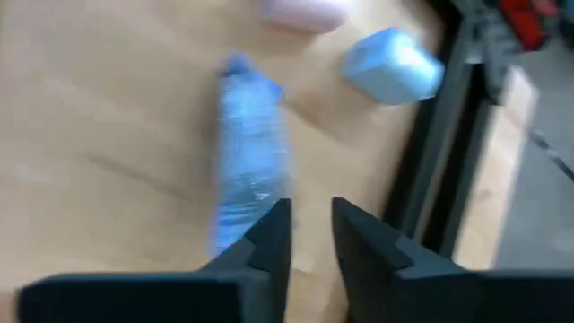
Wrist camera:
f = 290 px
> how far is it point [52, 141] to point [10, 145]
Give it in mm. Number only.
13
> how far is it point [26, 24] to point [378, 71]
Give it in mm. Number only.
168
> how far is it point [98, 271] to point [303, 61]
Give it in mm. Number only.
153
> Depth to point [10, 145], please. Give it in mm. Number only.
113
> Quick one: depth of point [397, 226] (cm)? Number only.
20.4
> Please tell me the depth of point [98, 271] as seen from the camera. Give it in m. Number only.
0.129
